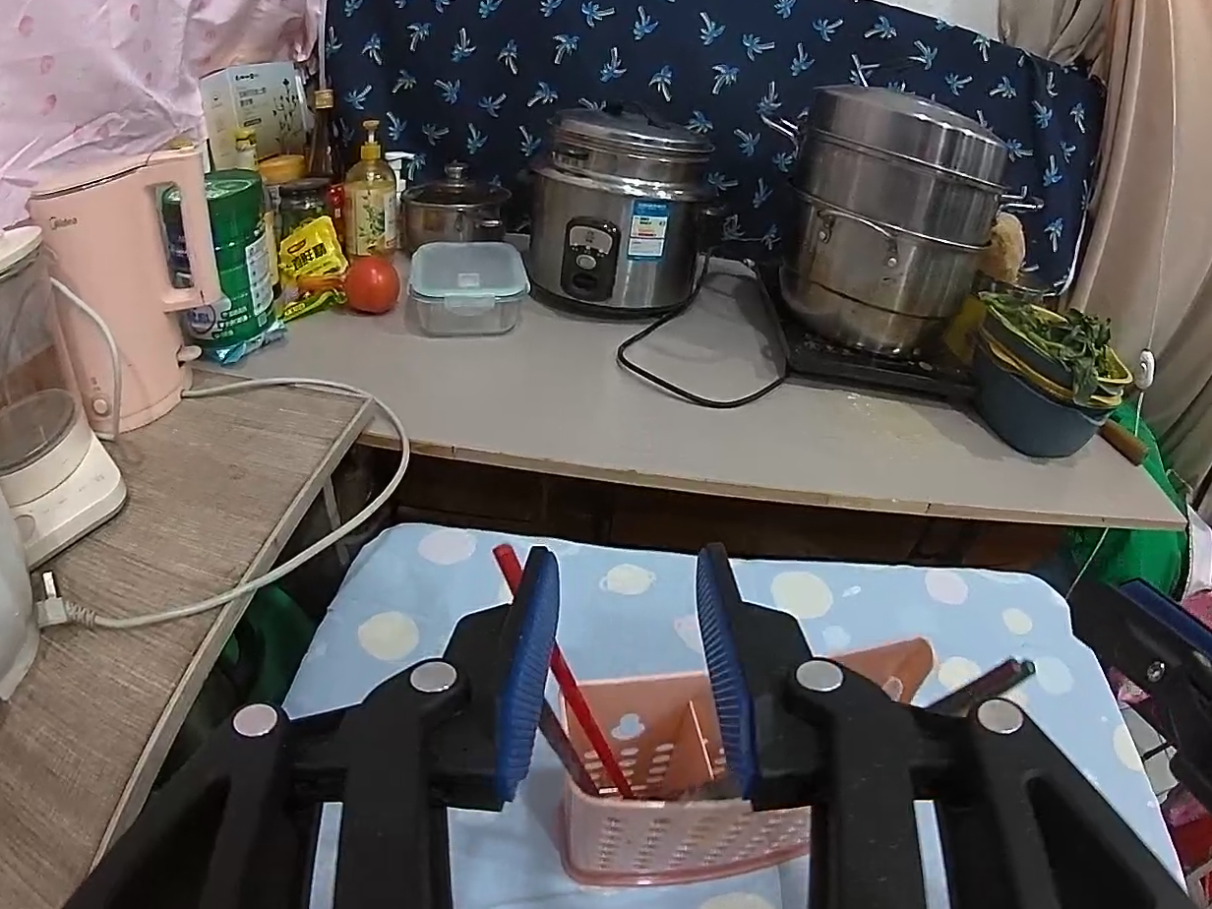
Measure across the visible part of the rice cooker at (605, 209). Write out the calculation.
Actual span ≈ 25.3 cm
Edge pixels: (532, 206), (718, 216)
Span in pixels = sqrt((718 - 532)^2 + (216 - 206)^2) = 186 px
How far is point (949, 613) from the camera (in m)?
0.470
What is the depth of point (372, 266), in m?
0.737
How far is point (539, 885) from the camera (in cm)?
26.2
